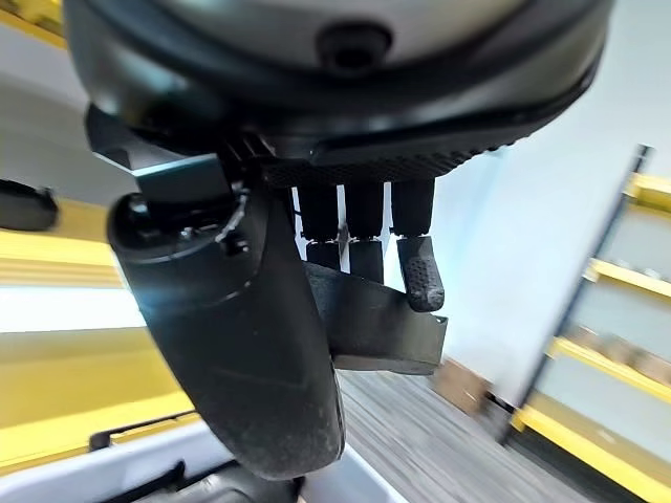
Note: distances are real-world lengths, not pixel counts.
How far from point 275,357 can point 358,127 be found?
46 mm

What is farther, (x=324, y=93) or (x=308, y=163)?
(x=308, y=163)

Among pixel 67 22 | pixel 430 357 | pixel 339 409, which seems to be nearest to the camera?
pixel 67 22

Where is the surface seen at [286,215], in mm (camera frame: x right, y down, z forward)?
(-10, -10, 66)

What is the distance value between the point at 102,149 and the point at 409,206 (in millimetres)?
105

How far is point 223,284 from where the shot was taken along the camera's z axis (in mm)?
54

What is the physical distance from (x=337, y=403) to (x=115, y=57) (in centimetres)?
8.2

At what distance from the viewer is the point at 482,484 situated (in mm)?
1094

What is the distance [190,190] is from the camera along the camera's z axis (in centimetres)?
5.5

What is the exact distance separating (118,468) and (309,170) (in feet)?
1.38

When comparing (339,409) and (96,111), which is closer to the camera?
(96,111)

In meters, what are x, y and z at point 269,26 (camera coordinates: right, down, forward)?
(-0.008, -0.029, 0.039)

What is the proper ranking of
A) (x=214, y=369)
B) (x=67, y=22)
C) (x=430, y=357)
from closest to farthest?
(x=67, y=22) → (x=214, y=369) → (x=430, y=357)

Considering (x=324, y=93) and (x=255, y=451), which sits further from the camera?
(x=255, y=451)

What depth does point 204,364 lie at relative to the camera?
0.201 ft

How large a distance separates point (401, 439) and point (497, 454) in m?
0.44

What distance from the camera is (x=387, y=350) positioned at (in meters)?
0.12

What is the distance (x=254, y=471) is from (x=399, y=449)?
1251mm

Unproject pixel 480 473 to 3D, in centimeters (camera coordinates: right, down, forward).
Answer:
(52.6, 77.2, 114.3)

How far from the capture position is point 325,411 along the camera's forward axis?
0.249 feet

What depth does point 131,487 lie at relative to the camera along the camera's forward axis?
0.34 metres

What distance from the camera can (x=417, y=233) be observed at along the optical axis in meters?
0.14

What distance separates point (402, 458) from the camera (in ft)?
3.59
